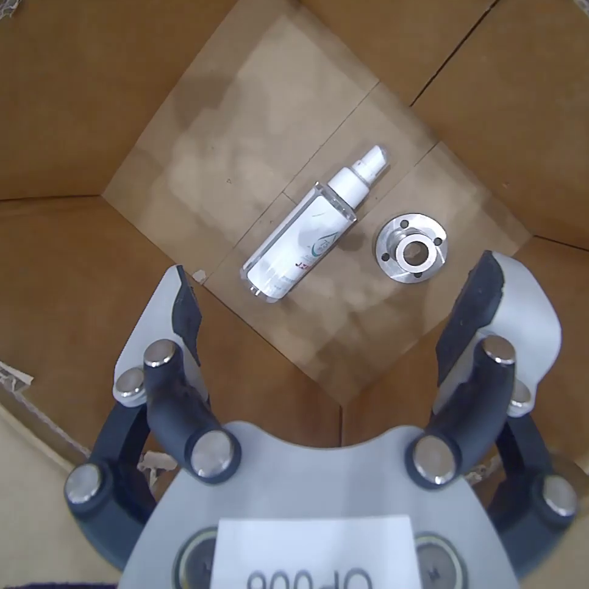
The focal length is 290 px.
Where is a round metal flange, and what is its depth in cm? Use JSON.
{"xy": [413, 247], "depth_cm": 22.7}
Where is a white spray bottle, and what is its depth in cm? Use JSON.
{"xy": [310, 232], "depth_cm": 20.6}
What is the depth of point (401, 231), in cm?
22.4
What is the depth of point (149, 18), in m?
0.162
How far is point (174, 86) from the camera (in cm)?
22.1
